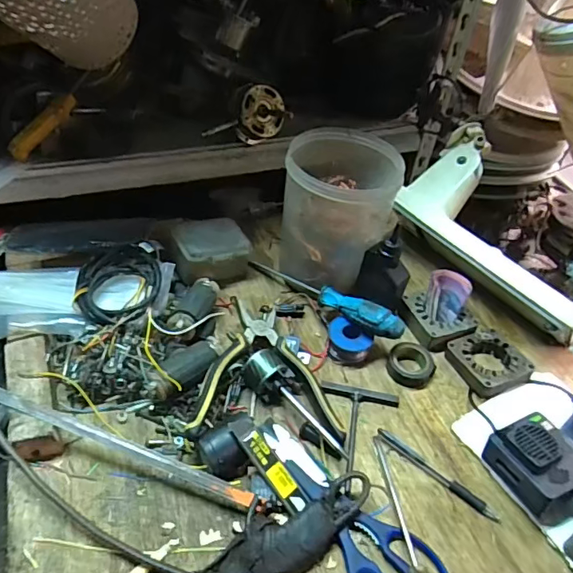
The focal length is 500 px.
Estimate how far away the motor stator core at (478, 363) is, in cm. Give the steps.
Edges: (468, 334), (511, 389)
Actual span across the line of sight: about 8.3 cm
Span in pixels = sqrt((511 - 468)^2 + (389 - 334)^2) = 70 px
Depth = focal length * actual span / span in pixels = 500 * 8.3 / 70 = 59.3 cm
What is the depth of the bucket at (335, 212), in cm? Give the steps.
Edges: (343, 129), (343, 292)
Actual span across the line of sight: about 21.1 cm
Span in pixels = 292 - 129 = 163 px
Depth = focal length * actual span / span in pixels = 500 * 21.1 / 163 = 64.7 cm
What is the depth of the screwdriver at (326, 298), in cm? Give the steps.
Edges: (253, 261), (402, 335)
Actual span across the line of sight: about 20.8 cm
Span in pixels = sqrt((402 - 253)^2 + (335 - 261)^2) = 166 px
Depth = focal length * actual span / span in pixels = 500 * 20.8 / 166 = 62.7 cm
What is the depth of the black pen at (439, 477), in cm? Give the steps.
Edges: (377, 433), (498, 518)
Actual span across the line of sight: about 14.9 cm
Span in pixels = sqrt((498 - 377)^2 + (518 - 433)^2) = 148 px
Depth = focal length * actual span / span in pixels = 500 * 14.9 / 148 = 50.3 cm
